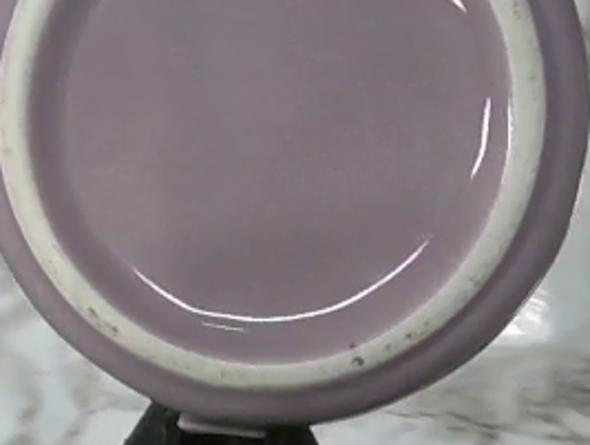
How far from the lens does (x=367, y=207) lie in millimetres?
110

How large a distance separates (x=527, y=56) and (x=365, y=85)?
20 millimetres

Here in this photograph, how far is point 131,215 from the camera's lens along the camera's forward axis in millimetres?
114

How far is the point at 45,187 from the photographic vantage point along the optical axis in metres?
0.113

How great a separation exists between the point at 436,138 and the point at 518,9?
18 millimetres

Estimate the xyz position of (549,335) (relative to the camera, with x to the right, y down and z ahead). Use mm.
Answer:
(95, 43, 325)

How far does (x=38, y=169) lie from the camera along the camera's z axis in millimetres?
113

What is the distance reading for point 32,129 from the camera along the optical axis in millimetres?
113

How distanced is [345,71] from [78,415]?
36.7cm

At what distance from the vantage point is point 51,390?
17.72 inches

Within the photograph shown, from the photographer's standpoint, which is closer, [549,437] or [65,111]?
[65,111]

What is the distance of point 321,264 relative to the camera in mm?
111

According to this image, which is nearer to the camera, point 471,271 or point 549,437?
point 471,271

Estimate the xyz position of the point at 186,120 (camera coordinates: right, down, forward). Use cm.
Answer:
(-1.4, -1.3, 11.4)

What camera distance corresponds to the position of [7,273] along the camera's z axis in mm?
479

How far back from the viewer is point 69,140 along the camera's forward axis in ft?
0.379

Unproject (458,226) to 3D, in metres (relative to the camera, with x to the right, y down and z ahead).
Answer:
(0.020, 0.001, 0.107)

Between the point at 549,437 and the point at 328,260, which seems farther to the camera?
the point at 549,437

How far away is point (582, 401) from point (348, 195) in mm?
237

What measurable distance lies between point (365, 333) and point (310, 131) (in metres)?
0.026
